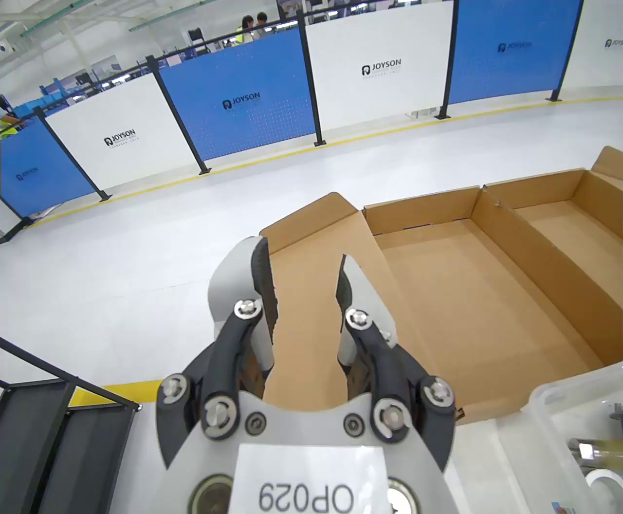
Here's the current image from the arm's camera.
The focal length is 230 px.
Order the spot at pixel (116, 185) and the spot at pixel (424, 154) by distance to the camera: which is closest?
The spot at pixel (424, 154), it seems.

Looking at this photo, what's the depth of the spot at pixel (173, 62)? Use m.
That's 2.13 metres.

Find out if the spot at pixel (121, 142) is farther than 1.1 metres from the camera
Write 1 for yes and 0 for no.
1

What's the straight distance from the spot at pixel (116, 185) over to the spot at pixel (121, 142)? Use m.
Around 0.57 metres.

